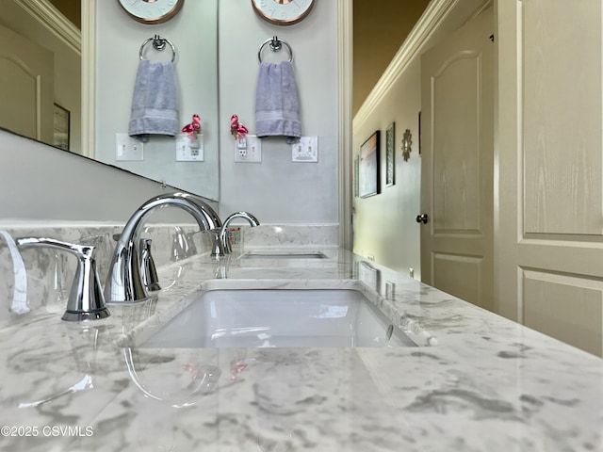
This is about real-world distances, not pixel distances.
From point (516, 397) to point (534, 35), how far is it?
1609mm

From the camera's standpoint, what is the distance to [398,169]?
12.6 ft

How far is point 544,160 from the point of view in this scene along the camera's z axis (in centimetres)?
144

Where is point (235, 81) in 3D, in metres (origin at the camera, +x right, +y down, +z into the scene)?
(-0.29, -0.63, 1.79)

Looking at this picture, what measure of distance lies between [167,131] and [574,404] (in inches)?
52.2

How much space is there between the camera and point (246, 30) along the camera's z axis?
178 cm

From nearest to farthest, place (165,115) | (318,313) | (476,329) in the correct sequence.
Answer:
(476,329) < (318,313) < (165,115)

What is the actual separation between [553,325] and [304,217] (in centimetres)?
103

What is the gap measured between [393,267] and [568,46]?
2.96m

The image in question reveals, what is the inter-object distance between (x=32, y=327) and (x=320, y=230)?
143 centimetres

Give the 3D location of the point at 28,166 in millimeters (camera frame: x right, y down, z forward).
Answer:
(-368, -81, 553)

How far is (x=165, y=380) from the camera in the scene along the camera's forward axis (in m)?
0.28

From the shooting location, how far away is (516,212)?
1563mm

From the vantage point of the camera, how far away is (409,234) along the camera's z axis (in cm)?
359

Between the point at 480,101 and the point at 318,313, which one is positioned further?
the point at 480,101

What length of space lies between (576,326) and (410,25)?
2664 millimetres

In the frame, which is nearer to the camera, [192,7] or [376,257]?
[192,7]

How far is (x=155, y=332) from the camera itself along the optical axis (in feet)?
1.49

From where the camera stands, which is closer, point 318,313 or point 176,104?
point 318,313

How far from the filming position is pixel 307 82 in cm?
179

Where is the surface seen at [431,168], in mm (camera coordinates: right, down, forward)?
(802, -359, 2535)

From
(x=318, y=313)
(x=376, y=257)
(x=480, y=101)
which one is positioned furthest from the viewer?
(x=376, y=257)

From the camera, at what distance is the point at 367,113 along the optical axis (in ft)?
16.9
